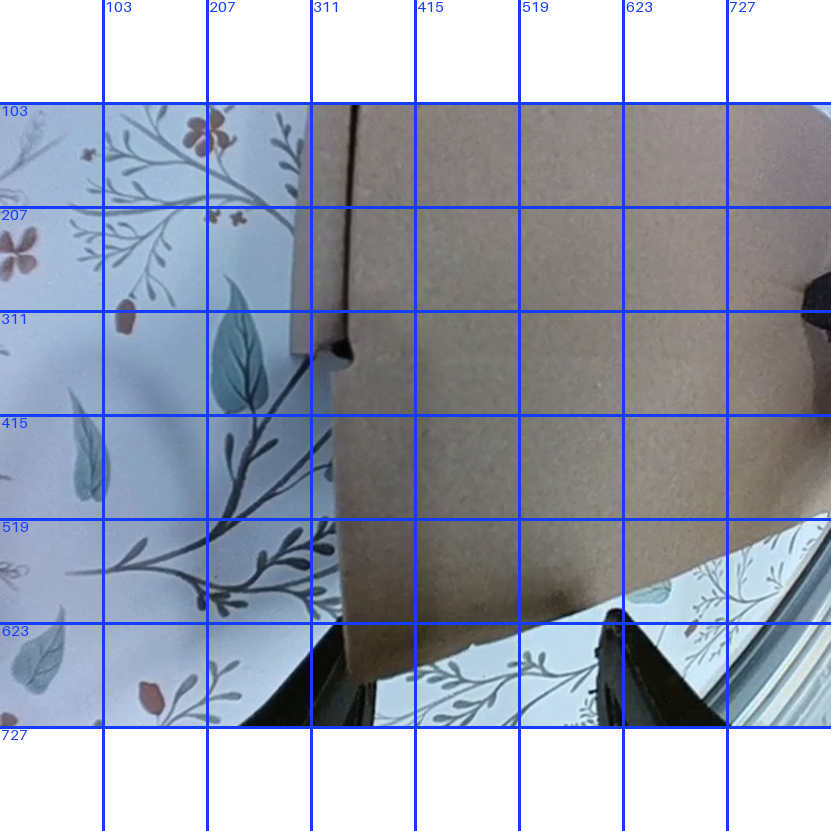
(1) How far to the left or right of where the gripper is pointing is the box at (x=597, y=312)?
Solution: My estimate is 2.2 centimetres to the right.
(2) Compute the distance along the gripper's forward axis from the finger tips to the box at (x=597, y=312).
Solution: The box at (x=597, y=312) is 3.5 centimetres ahead.
